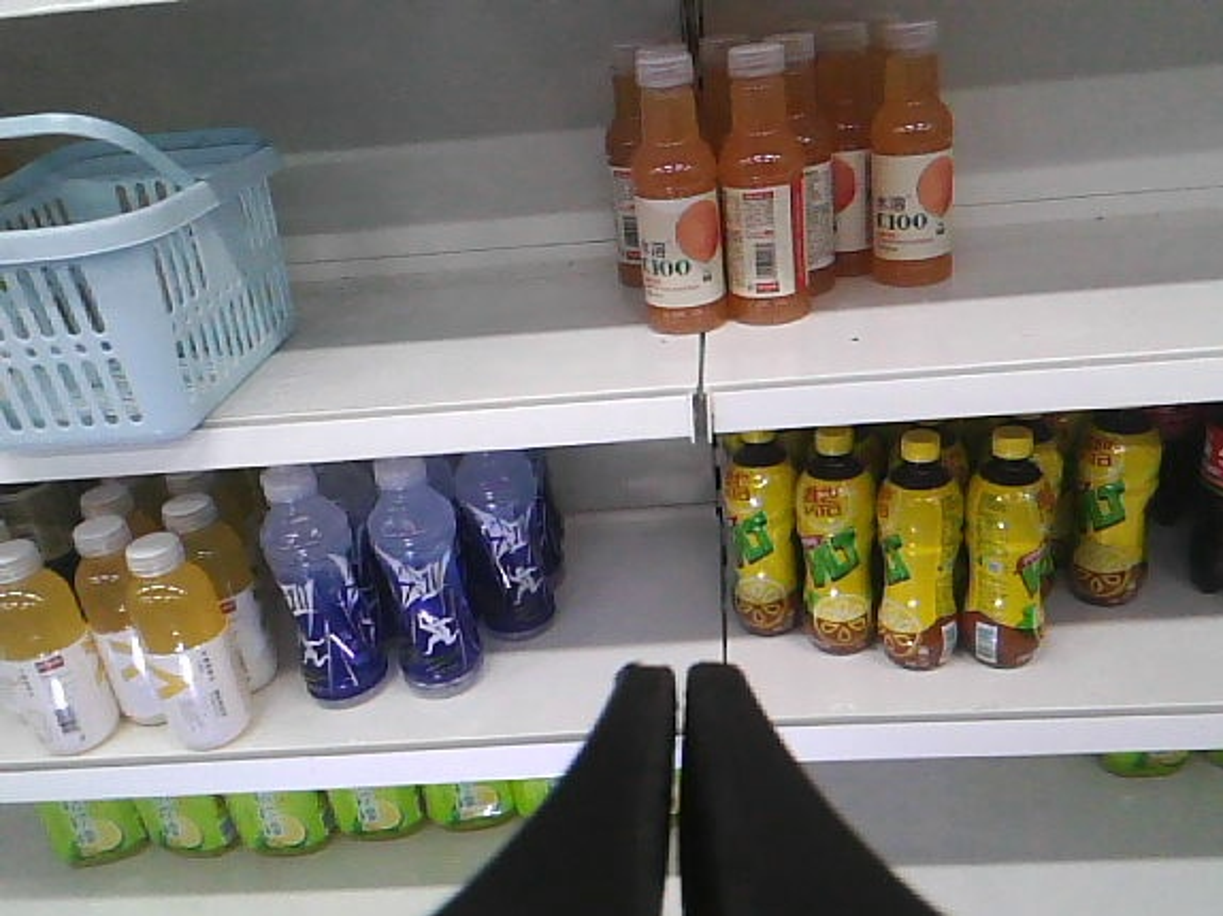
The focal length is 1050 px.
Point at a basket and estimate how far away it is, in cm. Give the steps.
Location: (143, 282)
Edge pixels: (147, 139), (147, 442)
Span in the image = 442 - 139 = 303 px
Actual span ≈ 19.4 cm
Depth = focal length · actual span / span in the image = 1050 · 19.4 / 303 = 67.2 cm
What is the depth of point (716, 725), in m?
0.10
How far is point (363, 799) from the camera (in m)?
1.09
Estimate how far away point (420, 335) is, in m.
0.86
